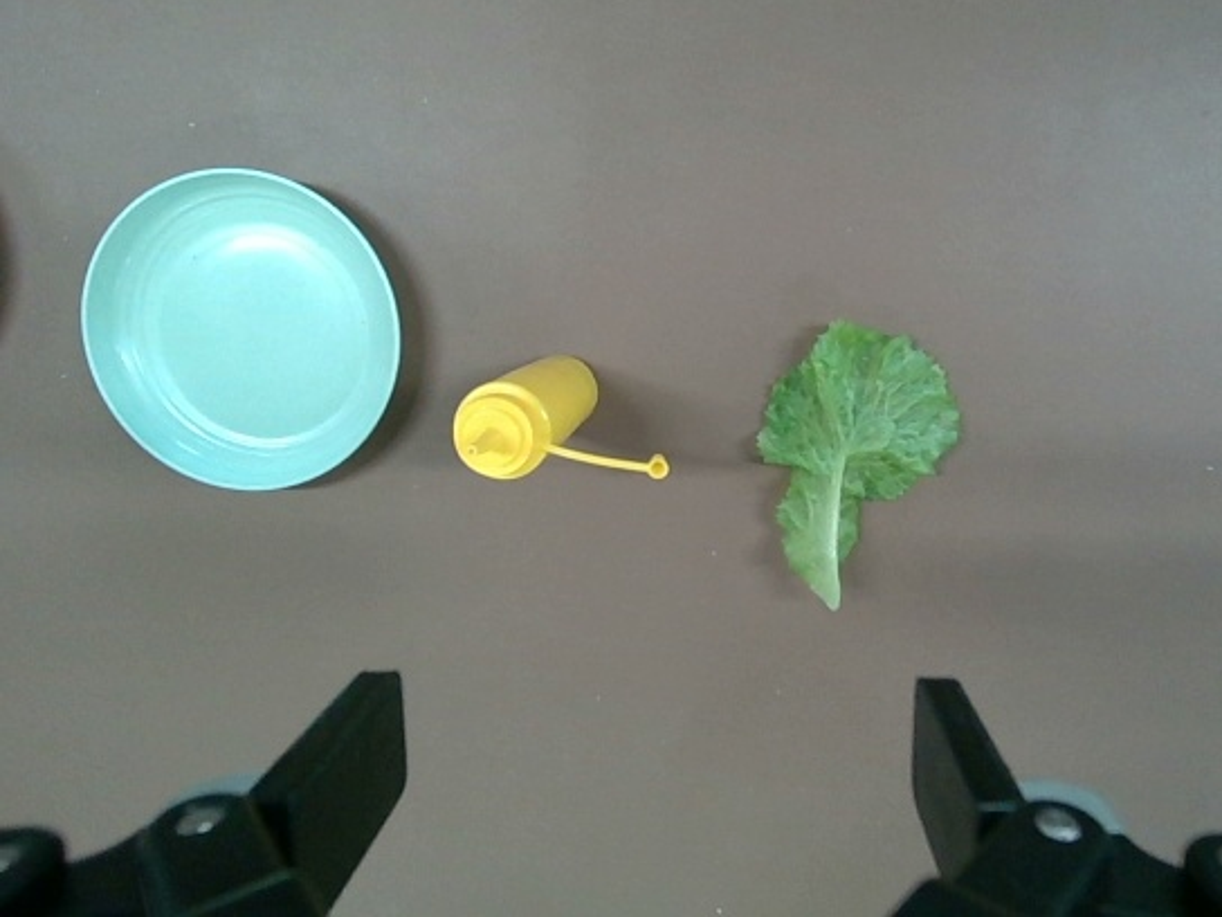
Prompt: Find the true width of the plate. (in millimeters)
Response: ~196 millimetres

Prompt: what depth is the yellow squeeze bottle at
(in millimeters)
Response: ~407 millimetres

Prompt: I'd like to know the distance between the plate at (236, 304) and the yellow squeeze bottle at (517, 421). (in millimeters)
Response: ~263 millimetres

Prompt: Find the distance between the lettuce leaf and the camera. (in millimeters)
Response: ~535 millimetres

